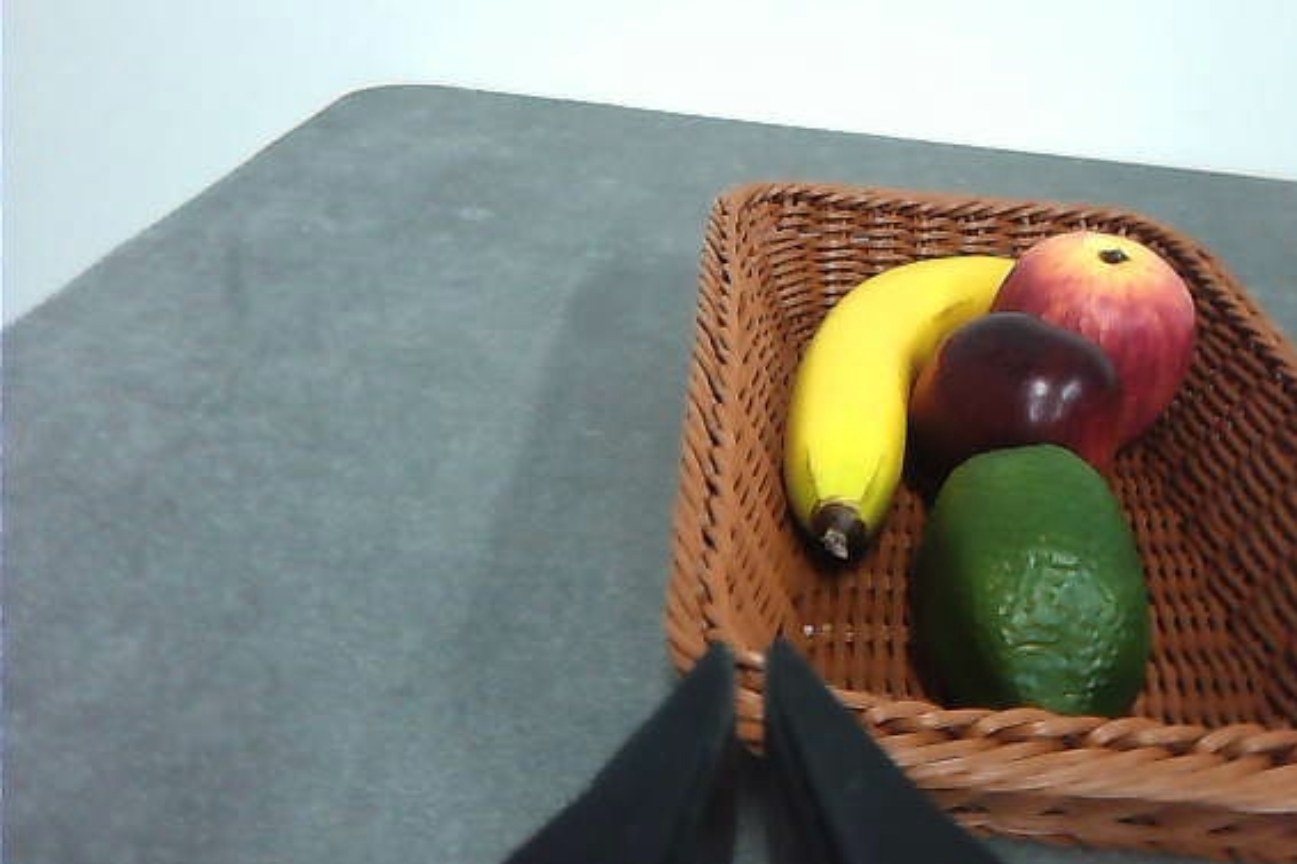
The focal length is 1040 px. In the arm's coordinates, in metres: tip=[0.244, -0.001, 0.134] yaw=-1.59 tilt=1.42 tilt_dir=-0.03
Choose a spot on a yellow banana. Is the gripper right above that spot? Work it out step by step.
Yellow banana: at (860, 395)
Going straight down, the gripper lands: below the image
Offset right in the image ≈ 0.038 m
Offset up in the image ≈ 0.188 m
Image right, in the arm's axes = (cos(yaw), sin(yaw)) = (cos(-1.59), sin(-1.59)) = (-0.019, -1.000)
Image up, in the arm's axes = (-sin(yaw), cos(yaw)) = (1.000, -0.019)
Move = offset right · image right + offset up · image up = 0.038 · (-0.019, -1.000) + 0.188 · (1.000, -0.019) = (0.187, -0.042) m
Target = tip + move = (0.244, -0.001) + (0.187, -0.042) = (0.431, -0.043) m
Length of the move = √(0.187² + (-0.042)²) = 0.192 m
Lined up (within 0.02 m)? 0.192 ≥ 0.02, so no
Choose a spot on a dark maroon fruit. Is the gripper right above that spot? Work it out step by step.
Dark maroon fruit: at (1023, 381)
Going straight down, the gripper lands: below the image
Offset right in the image ≈ 0.083 m
Offset up in the image ≈ 0.177 m
Image right, in the arm's axes = (cos(yaw), sin(yaw)) = (cos(-1.59), sin(-1.59)) = (-0.019, -1.000)
Image up, in the arm's axes = (-sin(yaw), cos(yaw)) = (1.000, -0.019)
Move = offset right · image right + offset up · image up = 0.083 · (-0.019, -1.000) + 0.177 · (1.000, -0.019) = (0.175, -0.086) m
Target = tip + move = (0.244, -0.001) + (0.175, -0.086) = (0.419, -0.087) m
Length of the move = √(0.175² + (-0.086)²) = 0.195 m
Lined up (within 0.02 m)? 0.195 ≥ 0.02, so no
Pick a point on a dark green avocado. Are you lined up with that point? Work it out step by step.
Dark green avocado: at (1036, 585)
Going straight down, the gripper lands: below the image
Offset right in the image ≈ 0.070 m
Offset up in the image ≈ 0.097 m
Image right, in the arm's axes = (cos(yaw), sin(yaw)) = (cos(-1.59), sin(-1.59)) = (-0.019, -1.000)
Image up, in the arm's axes = (-sin(yaw), cos(yaw)) = (1.000, -0.019)
Move = offset right · image right + offset up · image up = 0.070 · (-0.019, -1.000) + 0.097 · (1.000, -0.019) = (0.096, -0.072) m
Target = tip + move = (0.244, -0.001) + (0.096, -0.072) = (0.340, -0.073) m
Length of the move = √(0.096² + (-0.072)²) = 0.120 m
Lined up (within 0.02 m)? 0.120 ≥ 0.02, so no
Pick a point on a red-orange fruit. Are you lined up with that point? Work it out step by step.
Red-orange fruit: at (1103, 305)
Going straight down, the gripper lands: below the image
Offset right in the image ≈ 0.117 m
Offset up in the image ≈ 0.218 m
Image right, in the arm's axes = (cos(yaw), sin(yaw)) = (cos(-1.59), sin(-1.59)) = (-0.019, -1.000)
Image up, in the arm's axes = (-sin(yaw), cos(yaw)) = (1.000, -0.019)
Move = offset right · image right + offset up · image up = 0.117 · (-0.019, -1.000) + 0.218 · (1.000, -0.019) = (0.216, -0.121) m
Target = tip + move = (0.244, -0.001) + (0.216, -0.121) = (0.460, -0.122) m
Length of the move = √(0.216² + (-0.121)²) = 0.248 m
Lined up (within 0.02 m)? 0.248 ≥ 0.02, so no
